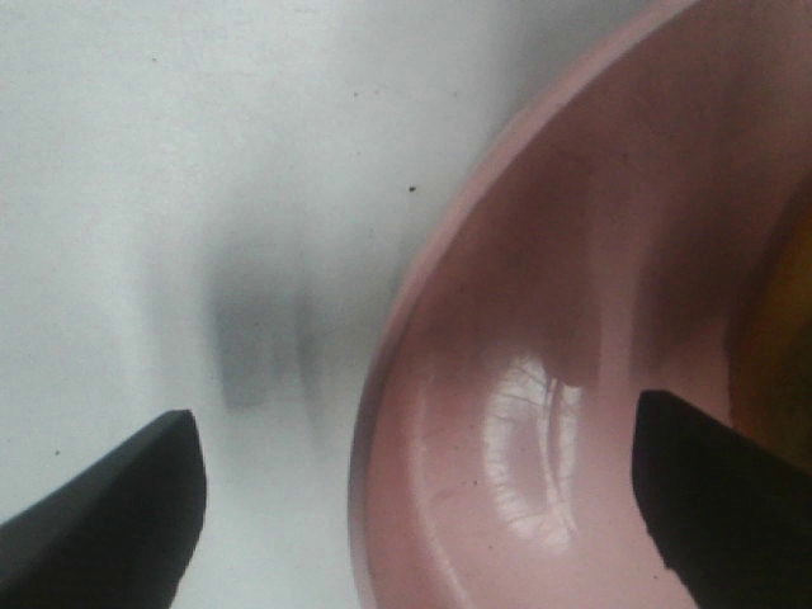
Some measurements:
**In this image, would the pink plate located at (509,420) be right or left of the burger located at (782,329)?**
Left

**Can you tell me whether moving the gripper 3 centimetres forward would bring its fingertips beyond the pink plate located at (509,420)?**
Yep

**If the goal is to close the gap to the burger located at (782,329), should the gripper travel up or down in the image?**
Up

